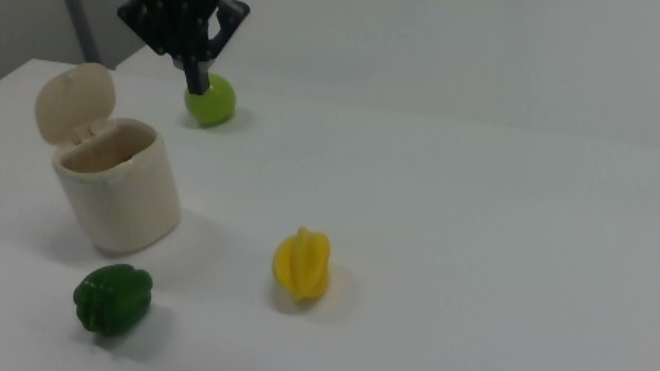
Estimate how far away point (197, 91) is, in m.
0.88
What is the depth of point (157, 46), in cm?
86.4
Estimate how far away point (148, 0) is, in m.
0.84
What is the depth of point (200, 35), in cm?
85.2
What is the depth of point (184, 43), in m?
0.87
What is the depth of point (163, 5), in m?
0.83
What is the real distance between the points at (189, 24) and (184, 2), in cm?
2.3
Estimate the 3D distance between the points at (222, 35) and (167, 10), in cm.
5.5
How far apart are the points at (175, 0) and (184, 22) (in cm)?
2.2
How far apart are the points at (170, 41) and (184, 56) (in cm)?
1.9
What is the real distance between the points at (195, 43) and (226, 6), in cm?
5.1
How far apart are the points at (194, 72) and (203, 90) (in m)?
0.02
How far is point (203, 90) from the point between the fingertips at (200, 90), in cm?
1.0
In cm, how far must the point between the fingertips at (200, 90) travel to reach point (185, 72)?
2.8
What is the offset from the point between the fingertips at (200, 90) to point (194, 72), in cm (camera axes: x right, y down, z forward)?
-0.1, -1.5, -2.4
